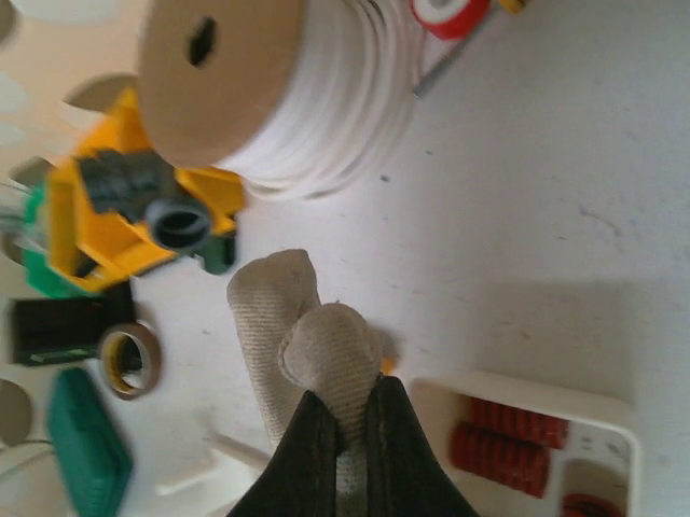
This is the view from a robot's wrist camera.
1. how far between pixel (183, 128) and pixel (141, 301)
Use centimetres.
Around 35.8cm.
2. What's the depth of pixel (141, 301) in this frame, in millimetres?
Around 570mm.
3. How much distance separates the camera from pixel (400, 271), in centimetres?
Around 31.5cm.
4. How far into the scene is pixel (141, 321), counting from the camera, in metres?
Around 0.568m.
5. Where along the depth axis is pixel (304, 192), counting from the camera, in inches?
Around 13.7in.
